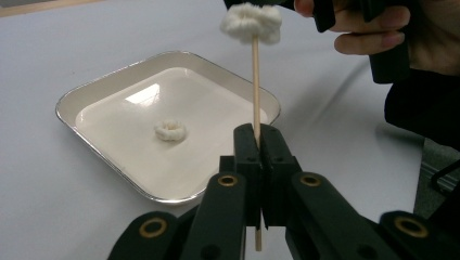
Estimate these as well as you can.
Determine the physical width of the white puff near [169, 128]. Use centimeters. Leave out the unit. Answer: 2.4
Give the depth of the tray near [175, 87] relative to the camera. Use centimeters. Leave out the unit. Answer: 24.8
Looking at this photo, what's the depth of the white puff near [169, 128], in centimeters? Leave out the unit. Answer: 19.3
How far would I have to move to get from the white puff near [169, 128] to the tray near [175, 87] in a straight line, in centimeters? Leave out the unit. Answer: 7.1
